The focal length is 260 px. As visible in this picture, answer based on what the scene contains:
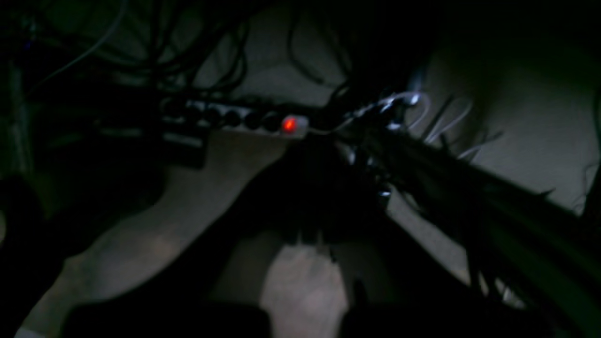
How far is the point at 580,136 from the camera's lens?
7.79 inches

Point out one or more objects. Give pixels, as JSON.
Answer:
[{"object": "power strip", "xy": [235, 119]}]

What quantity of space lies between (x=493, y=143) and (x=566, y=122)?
0.057 metres

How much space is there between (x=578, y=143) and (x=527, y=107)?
57mm

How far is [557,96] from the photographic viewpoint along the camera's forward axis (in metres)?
0.189

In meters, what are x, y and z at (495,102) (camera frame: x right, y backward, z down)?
(0.144, -0.191, -0.053)

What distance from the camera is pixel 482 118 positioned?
7.67 inches

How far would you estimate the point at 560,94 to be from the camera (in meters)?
0.189

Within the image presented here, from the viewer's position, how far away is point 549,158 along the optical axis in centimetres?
20.3

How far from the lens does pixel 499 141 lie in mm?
200

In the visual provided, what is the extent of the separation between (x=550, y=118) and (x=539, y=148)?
2.3cm

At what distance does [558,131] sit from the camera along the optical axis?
197 mm

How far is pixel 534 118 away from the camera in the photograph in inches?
7.64

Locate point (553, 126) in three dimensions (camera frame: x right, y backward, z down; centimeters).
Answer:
(19.3, -19.6, -3.5)

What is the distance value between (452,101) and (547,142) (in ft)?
0.284
